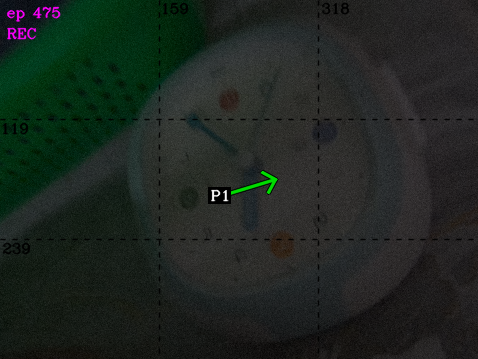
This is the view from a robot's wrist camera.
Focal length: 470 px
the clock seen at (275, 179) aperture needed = 9.8 centimetres
